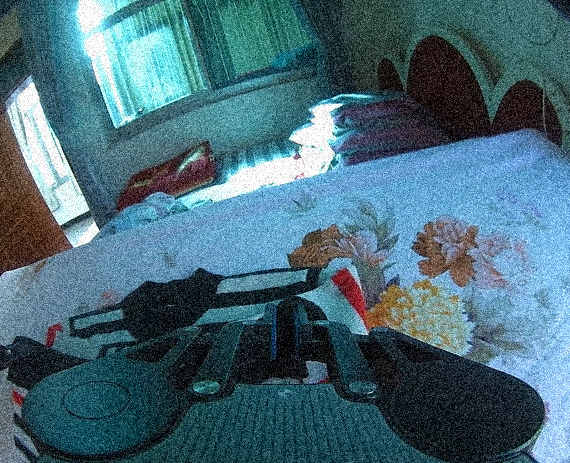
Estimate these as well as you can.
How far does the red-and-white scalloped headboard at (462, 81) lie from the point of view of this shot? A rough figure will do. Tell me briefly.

Roughly 78 cm.

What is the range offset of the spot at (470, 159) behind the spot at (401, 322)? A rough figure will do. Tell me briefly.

Around 16 cm deeper.

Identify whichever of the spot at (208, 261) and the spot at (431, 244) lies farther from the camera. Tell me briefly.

My answer is the spot at (208, 261).

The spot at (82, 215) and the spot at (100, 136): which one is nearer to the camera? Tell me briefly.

Going with the spot at (100, 136).

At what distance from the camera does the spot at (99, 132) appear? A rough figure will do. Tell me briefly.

The camera is 153 cm from the spot at (99, 132).

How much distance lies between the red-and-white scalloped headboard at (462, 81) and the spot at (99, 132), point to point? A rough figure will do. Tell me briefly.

Around 230 cm.

